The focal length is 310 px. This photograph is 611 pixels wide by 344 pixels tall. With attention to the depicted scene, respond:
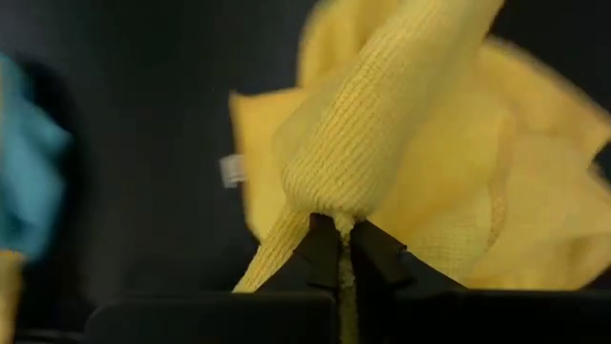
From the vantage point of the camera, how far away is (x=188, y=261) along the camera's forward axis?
252 mm

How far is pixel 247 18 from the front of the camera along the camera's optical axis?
219mm

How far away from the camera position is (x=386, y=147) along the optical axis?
0.346ft

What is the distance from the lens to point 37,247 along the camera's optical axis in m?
0.267

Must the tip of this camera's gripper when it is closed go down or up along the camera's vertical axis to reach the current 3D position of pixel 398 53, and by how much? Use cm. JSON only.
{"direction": "up", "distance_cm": 6.2}

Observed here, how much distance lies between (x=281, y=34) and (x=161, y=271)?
21.1cm

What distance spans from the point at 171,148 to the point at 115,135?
50 mm

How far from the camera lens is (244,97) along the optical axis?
0.736 feet

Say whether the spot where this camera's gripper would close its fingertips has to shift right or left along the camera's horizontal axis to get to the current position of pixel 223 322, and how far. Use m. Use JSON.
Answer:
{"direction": "left", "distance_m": 0.020}

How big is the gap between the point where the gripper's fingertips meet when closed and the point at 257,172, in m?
0.105

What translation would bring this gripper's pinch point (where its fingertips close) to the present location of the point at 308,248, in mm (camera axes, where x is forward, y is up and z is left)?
(-35, 1, 10)

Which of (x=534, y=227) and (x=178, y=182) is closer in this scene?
(x=534, y=227)

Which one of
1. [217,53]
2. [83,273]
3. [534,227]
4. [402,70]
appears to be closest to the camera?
[402,70]

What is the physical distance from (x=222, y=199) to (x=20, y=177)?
0.520 feet

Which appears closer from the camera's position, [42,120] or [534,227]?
[534,227]

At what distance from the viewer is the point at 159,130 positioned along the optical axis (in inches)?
9.46

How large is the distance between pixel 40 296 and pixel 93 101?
181mm

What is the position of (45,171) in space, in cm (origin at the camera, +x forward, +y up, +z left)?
(24.8, 0.3, 21.3)

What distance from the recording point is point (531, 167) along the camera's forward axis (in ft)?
0.578

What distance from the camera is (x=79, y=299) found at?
0.270 meters

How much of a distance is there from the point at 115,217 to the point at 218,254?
0.094 meters

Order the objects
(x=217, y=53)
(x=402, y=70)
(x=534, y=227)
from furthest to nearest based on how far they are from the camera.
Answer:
(x=217, y=53) → (x=534, y=227) → (x=402, y=70)

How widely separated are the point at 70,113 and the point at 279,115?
0.183 m

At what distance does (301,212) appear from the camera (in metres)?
0.105

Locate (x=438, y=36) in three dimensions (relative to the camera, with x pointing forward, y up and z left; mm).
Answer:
(121, 55, -52)

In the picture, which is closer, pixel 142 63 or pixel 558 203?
pixel 558 203

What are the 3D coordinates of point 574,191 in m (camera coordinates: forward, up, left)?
(0.176, -0.009, -0.154)
